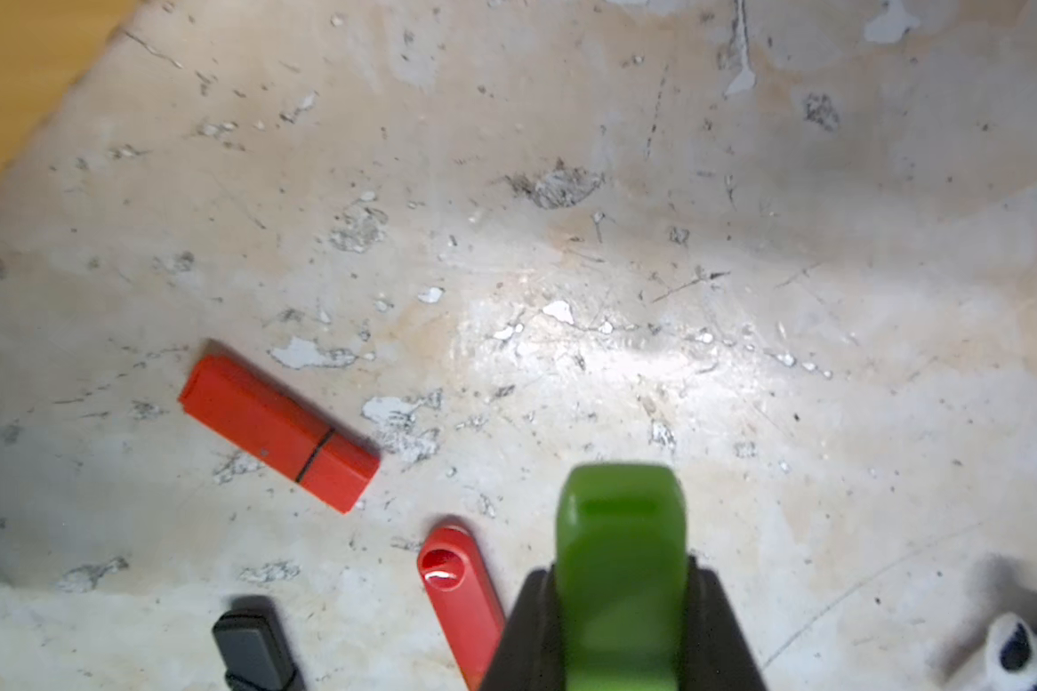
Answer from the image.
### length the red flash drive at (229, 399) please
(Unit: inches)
2.1 in

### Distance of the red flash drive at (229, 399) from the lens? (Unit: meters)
0.163 m

